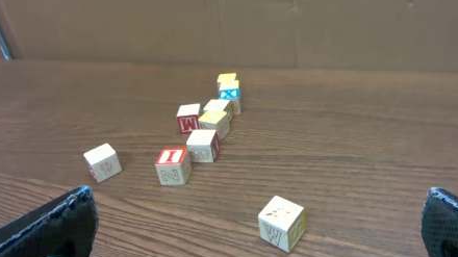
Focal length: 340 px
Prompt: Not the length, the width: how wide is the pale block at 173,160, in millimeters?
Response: My estimate is 39 mm.

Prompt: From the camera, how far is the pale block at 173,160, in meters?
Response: Its depth is about 0.376 m.

